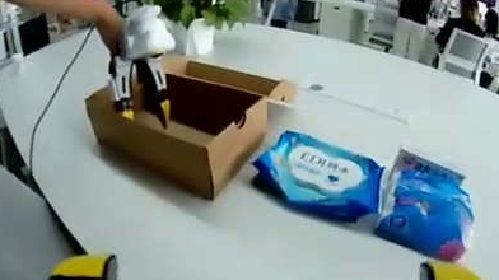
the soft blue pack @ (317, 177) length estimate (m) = 0.168
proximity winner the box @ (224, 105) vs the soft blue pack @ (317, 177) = soft blue pack
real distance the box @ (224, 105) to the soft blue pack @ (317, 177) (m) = 0.203
